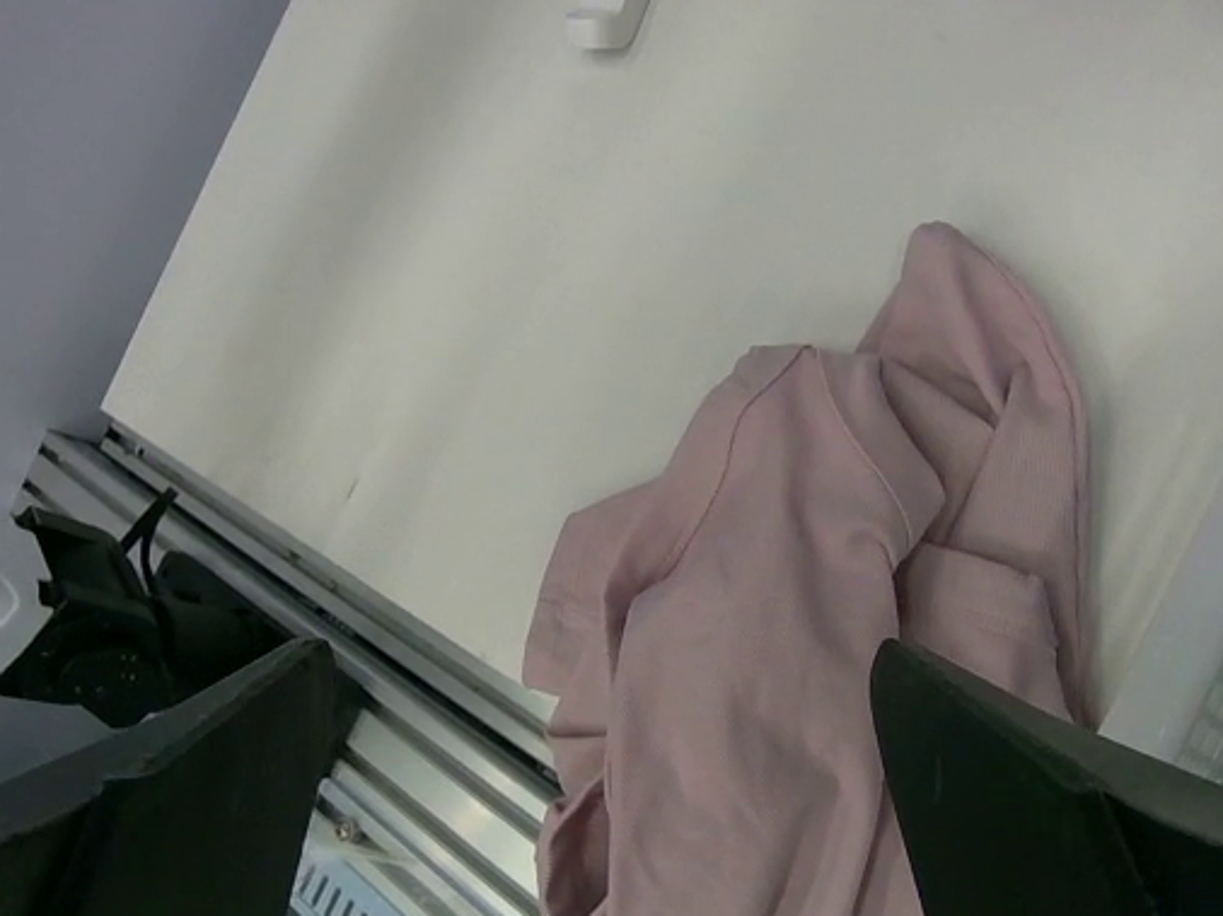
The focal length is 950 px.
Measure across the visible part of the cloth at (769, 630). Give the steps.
Actual span ≈ 23.5 cm
Opposite edges: (532, 630), (1084, 630)
Span in the image = 1084 - 532 = 552 px
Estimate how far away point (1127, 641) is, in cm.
33.5
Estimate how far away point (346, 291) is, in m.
0.590
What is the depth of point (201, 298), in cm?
66.8
